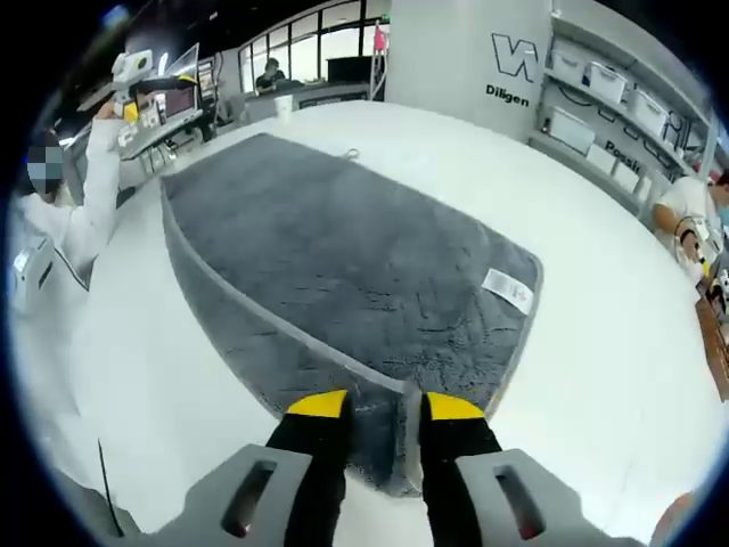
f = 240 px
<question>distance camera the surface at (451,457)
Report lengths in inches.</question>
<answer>Close to 2.4 in.</answer>
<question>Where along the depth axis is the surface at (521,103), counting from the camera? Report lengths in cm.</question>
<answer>About 149.2 cm.</answer>
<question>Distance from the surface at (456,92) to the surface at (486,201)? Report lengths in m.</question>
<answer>~2.493 m</answer>
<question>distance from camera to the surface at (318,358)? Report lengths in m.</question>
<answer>Roughly 0.151 m from the viewpoint.</answer>
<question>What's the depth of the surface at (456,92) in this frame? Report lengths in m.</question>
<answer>About 1.816 m.</answer>
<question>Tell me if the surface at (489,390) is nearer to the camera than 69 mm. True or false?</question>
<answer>False</answer>
